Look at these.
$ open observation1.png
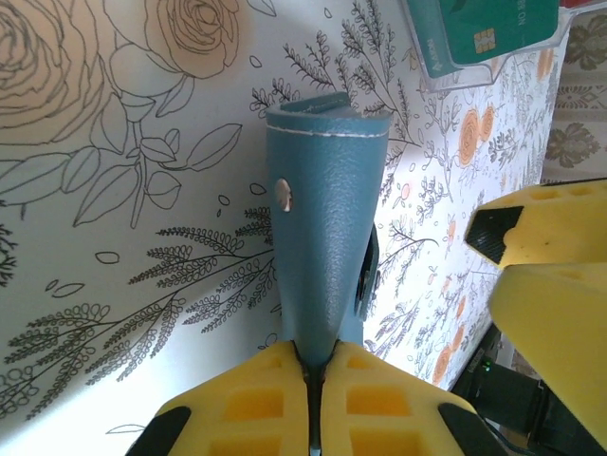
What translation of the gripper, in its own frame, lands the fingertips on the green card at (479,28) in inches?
2.9 in right, 3.2 in up and 4.5 in forward from the fingertips.

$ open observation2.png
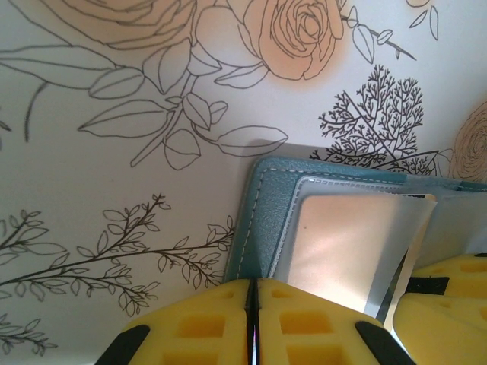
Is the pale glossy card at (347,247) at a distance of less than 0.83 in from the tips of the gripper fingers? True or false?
false

